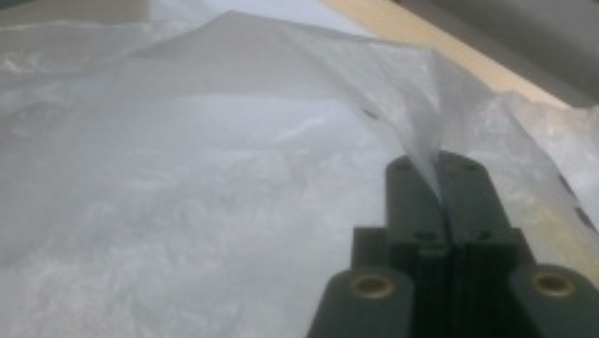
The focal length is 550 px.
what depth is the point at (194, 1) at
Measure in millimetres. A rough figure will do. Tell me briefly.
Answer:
The point at (194, 1) sits about 442 mm away.
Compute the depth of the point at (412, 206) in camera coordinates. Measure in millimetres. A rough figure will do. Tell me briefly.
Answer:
Somewhere near 89 mm.
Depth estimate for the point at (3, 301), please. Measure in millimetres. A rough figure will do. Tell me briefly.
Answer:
Approximately 254 mm.
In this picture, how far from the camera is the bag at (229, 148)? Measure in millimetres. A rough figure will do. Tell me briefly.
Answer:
Maybe 328 mm.
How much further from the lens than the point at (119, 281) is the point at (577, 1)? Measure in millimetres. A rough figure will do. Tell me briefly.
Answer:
By about 1872 mm.
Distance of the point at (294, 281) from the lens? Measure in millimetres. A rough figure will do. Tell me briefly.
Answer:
It's 274 mm away.
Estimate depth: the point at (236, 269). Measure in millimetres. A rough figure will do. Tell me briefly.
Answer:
It's 275 mm away.
